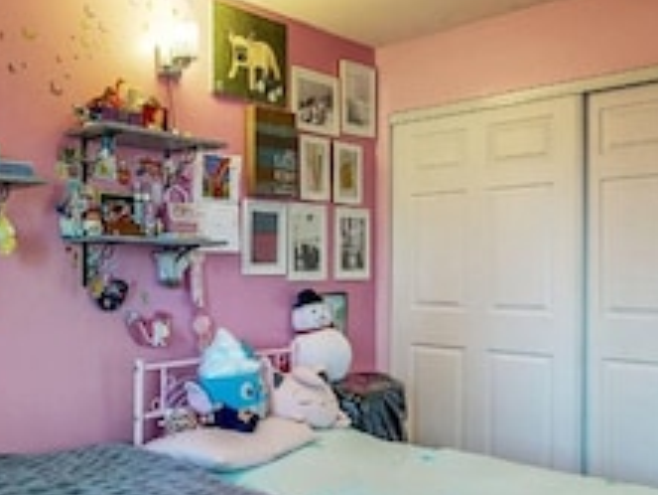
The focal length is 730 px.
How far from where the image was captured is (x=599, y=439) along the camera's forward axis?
338 cm

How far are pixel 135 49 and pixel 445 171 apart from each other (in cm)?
168

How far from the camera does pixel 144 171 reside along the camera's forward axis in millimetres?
2657

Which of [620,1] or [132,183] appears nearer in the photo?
[132,183]

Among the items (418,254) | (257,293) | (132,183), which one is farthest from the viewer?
(418,254)

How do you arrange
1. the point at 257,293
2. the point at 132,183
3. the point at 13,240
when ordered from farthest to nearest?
1. the point at 257,293
2. the point at 132,183
3. the point at 13,240

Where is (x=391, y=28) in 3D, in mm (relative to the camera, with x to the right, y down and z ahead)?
(231, -1015, 3607)

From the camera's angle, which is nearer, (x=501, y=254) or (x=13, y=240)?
(x=13, y=240)

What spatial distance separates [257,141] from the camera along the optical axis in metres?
3.12

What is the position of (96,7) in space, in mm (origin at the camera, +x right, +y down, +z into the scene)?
(-833, -848, 2482)

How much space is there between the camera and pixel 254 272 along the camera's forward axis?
10.3ft

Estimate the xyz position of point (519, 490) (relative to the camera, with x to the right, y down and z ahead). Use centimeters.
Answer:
(50, 69, 228)

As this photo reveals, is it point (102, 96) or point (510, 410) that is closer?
point (102, 96)

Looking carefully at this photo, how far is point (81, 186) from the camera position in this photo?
236cm

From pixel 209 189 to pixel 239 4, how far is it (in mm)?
803

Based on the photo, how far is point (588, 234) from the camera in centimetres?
343

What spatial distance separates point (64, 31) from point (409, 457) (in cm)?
183

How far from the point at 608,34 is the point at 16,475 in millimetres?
2850

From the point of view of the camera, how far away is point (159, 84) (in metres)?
2.75

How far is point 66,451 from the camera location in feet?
7.29

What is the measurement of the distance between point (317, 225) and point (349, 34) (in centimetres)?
94

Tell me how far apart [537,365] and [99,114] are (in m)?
2.20

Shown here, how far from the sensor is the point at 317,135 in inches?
138
